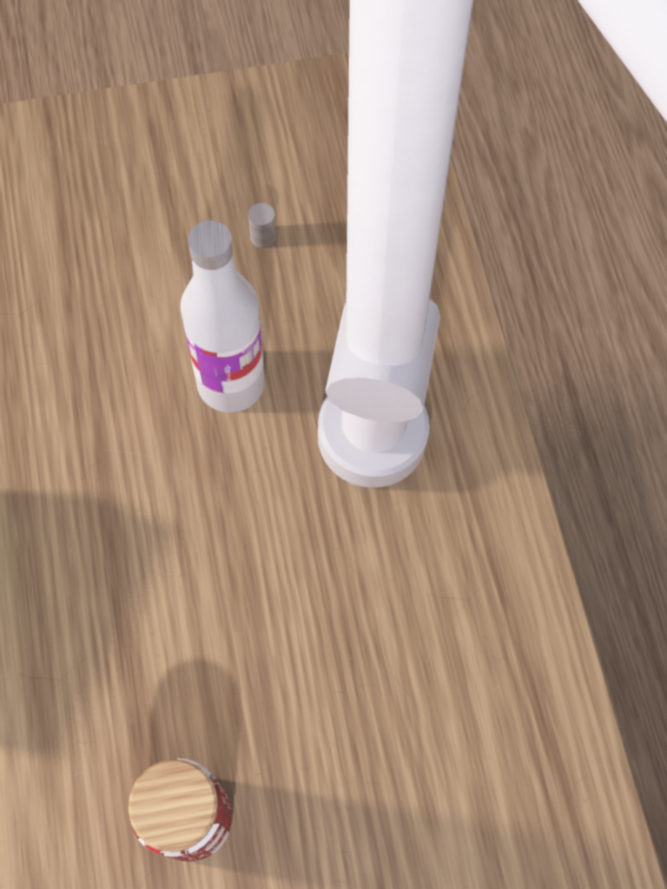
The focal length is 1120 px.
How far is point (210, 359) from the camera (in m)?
0.887
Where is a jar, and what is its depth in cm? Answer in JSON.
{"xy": [180, 810], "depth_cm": 72.8}
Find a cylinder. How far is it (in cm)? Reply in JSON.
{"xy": [261, 225], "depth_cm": 100.9}
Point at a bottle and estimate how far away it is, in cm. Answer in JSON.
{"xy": [221, 323], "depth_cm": 84.1}
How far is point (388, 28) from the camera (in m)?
0.484
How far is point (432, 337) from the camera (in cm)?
81.5
